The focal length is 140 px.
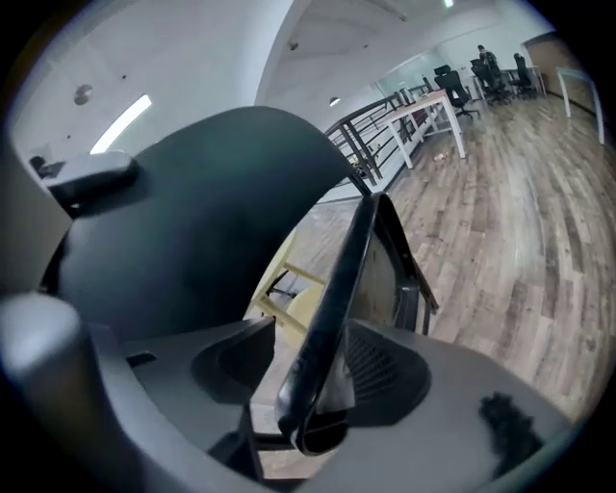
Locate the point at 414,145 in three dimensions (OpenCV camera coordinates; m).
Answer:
(1.753, -1.720, 1.846)

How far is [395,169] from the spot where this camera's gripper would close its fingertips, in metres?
2.234

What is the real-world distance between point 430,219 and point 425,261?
40.8 cm

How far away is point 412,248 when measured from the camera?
0.886 metres

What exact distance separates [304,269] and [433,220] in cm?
132.8

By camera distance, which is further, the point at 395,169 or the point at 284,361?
the point at 395,169

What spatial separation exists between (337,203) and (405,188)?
44.68 inches

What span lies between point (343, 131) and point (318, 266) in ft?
5.036

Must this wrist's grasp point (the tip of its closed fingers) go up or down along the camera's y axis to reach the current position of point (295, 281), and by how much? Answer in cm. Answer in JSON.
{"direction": "down", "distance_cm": 33.5}

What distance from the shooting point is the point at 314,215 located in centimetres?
269.2

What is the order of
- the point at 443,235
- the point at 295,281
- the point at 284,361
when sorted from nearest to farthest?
the point at 443,235
the point at 284,361
the point at 295,281

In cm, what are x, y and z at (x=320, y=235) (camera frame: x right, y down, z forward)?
(12.4, -16.0, 197.5)

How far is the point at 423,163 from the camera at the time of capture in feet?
4.830

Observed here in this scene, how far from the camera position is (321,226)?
83.72 inches

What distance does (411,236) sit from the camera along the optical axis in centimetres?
96.0

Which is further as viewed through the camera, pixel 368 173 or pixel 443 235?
pixel 368 173

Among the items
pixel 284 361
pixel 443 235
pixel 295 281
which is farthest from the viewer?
pixel 295 281

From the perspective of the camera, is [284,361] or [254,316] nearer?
[284,361]

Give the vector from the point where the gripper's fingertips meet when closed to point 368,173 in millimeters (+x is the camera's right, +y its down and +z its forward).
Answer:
(710, -957, 1498)

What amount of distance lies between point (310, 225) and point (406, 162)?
1747 mm

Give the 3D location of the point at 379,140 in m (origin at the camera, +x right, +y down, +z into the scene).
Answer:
(1.107, -1.727, 1.892)

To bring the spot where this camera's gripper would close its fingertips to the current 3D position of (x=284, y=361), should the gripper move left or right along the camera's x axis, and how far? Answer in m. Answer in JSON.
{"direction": "left", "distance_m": 0.193}

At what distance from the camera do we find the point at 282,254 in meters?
0.370

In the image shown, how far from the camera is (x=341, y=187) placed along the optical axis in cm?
240.2

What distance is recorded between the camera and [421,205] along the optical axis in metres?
1.082

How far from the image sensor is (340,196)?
2.251 meters

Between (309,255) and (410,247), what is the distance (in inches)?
44.65
